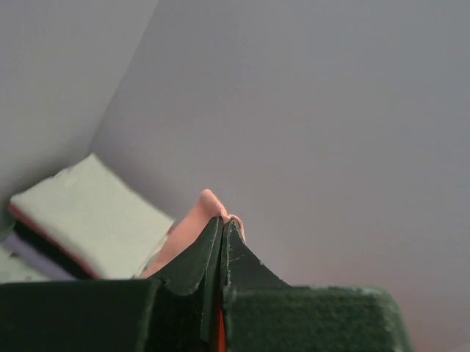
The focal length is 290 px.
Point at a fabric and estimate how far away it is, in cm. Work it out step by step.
Pixel: (84, 209)
Edges: (46, 178), (148, 262)
Apparent size = √((148 - 46)² + (262 - 178)²) = 132 px
Actual size ≈ 26.6 cm
Distance from the camera = focal length · actual size / apparent size = 290 · 26.6 / 132 = 58.4 cm
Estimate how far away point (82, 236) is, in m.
0.544
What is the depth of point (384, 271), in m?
0.770
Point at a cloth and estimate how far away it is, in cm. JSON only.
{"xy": [30, 254], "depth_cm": 55.1}
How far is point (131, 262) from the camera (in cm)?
57.6
